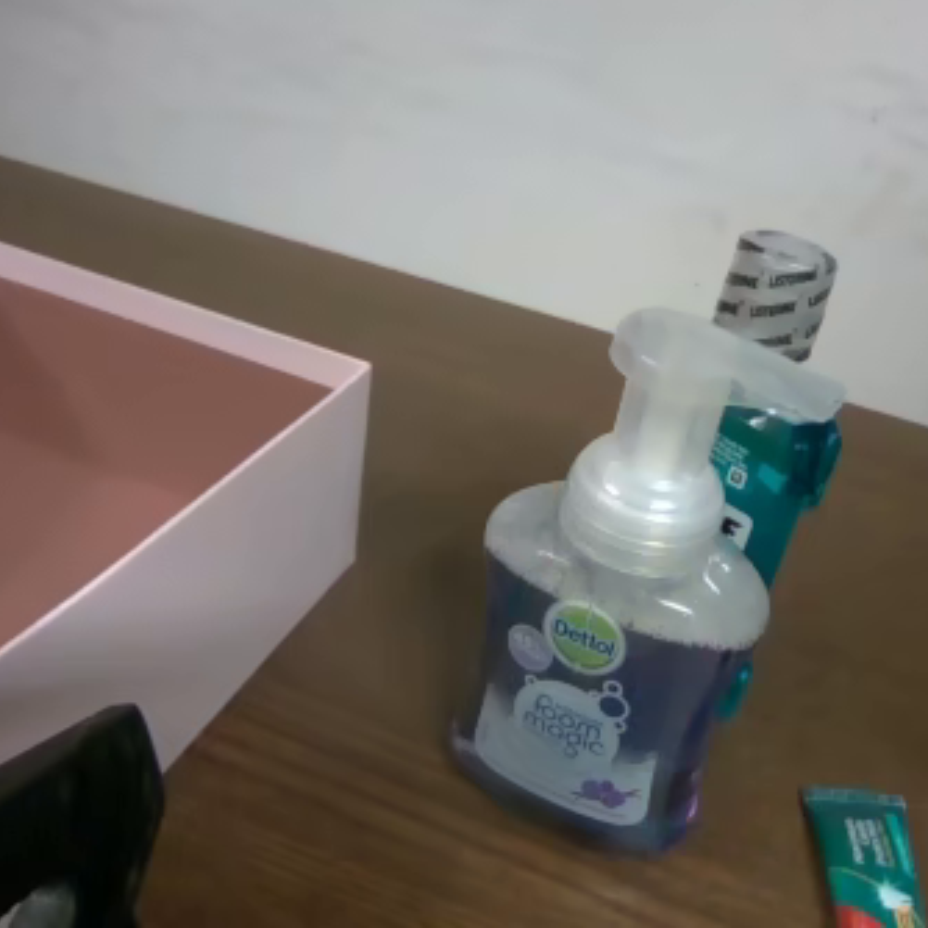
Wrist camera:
In standard pixel coordinates, does the toothpaste tube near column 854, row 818 have a smaller x-coordinate than the pump soap bottle near column 626, row 593?
no
Which way would you flick the pump soap bottle near column 626, row 593, left or right from the camera's view, to widen its gap to the toothpaste tube?
left
Suppose the wrist-camera picture is spun 180 degrees. Of the pump soap bottle near column 626, row 593 or the toothpaste tube, which ends up closer to the image's bottom?
the pump soap bottle
